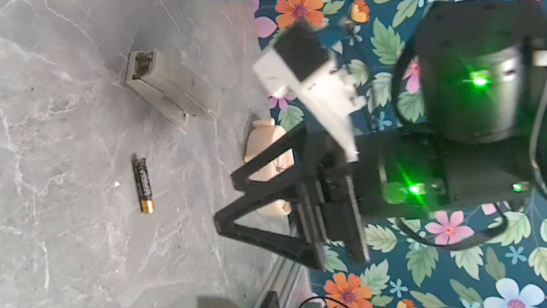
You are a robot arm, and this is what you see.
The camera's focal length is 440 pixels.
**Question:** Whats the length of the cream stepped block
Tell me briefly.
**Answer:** About 3.9 inches.

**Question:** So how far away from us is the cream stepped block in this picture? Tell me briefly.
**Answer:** 15.7 inches or so.

